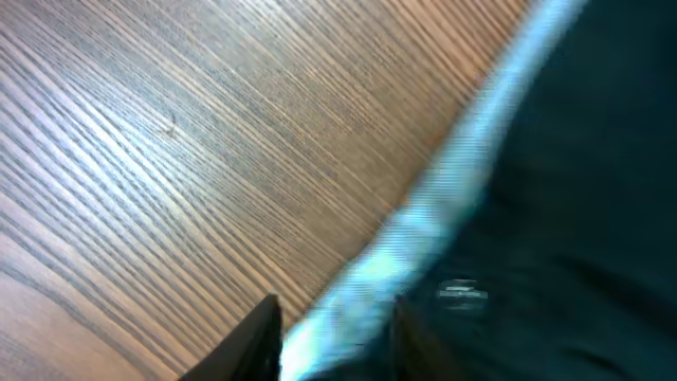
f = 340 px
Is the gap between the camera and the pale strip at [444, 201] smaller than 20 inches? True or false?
true
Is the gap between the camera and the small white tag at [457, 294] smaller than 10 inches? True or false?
true
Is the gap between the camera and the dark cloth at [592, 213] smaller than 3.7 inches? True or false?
false
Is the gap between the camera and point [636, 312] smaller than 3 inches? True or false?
false
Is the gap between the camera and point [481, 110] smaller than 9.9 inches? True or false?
true
